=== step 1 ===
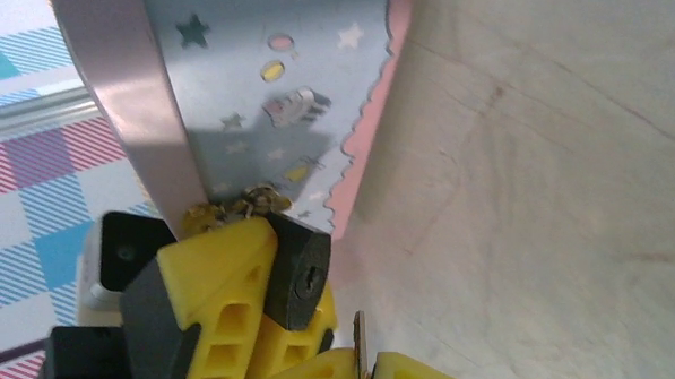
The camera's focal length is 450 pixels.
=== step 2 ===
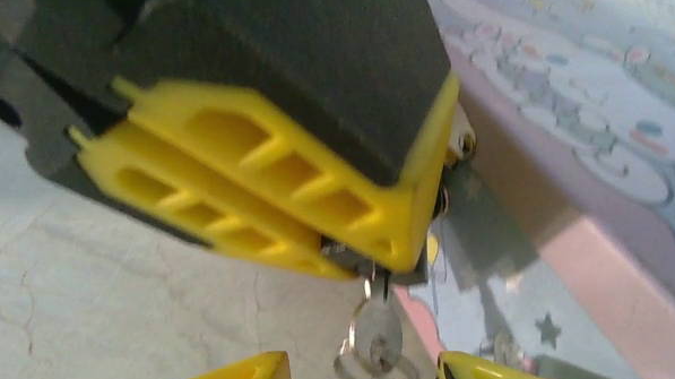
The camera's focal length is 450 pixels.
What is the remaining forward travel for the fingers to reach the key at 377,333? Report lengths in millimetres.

9 mm.

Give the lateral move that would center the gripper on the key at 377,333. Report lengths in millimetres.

Right: 3 mm.

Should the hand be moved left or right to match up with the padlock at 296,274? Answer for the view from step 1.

Left.

